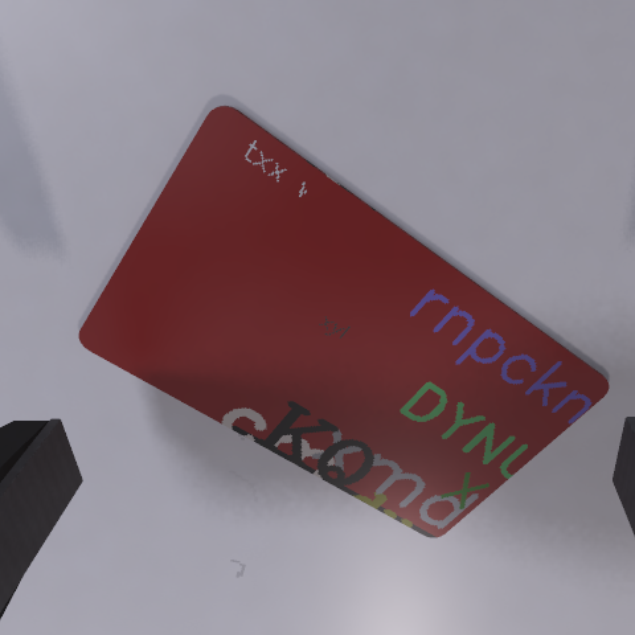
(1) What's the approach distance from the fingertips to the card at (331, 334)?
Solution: Something like 1.8 cm.
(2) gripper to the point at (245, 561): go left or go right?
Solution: Looks like left.
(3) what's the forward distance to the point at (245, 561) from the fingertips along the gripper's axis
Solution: 1.8 cm more.
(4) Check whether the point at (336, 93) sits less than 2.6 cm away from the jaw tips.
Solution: Nope.
